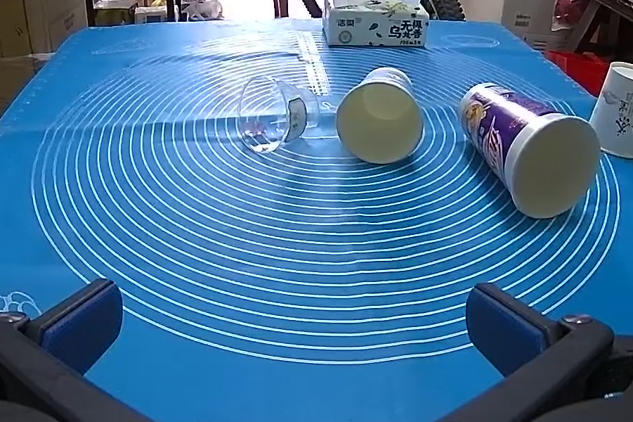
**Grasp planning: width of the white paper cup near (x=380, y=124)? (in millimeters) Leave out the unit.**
67

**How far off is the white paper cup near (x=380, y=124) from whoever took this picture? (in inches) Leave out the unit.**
16.2

